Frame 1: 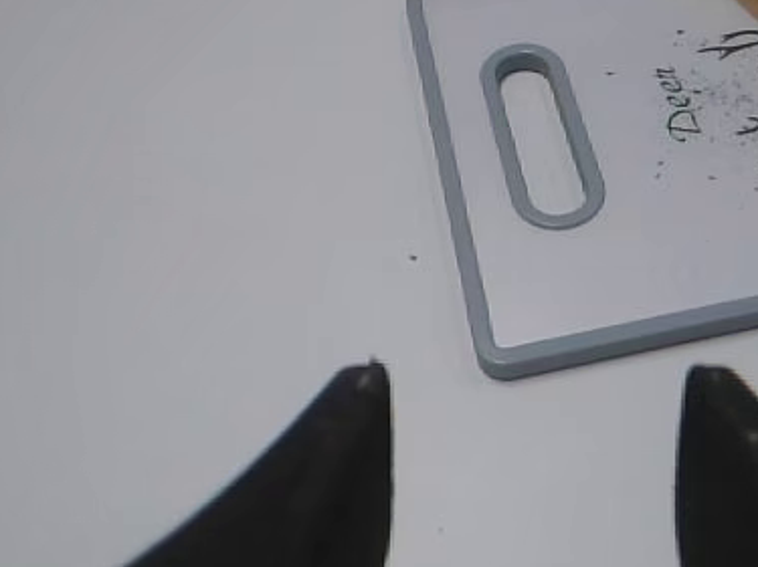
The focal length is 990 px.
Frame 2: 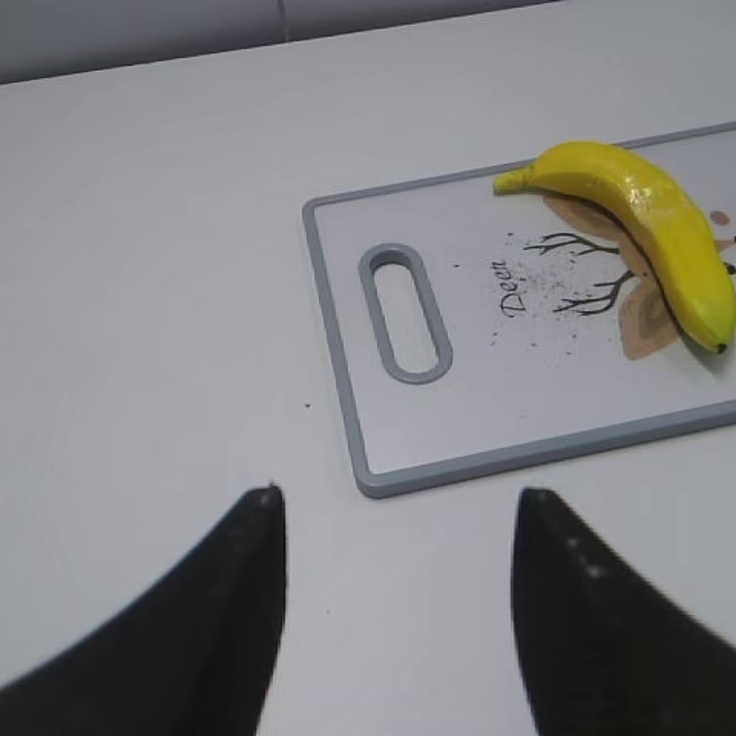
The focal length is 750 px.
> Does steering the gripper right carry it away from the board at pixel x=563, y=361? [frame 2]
no
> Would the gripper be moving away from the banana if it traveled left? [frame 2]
yes
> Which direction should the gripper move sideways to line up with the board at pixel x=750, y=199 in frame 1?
right
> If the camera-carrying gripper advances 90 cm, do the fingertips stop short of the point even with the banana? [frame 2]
no
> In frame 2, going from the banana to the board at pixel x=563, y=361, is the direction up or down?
down
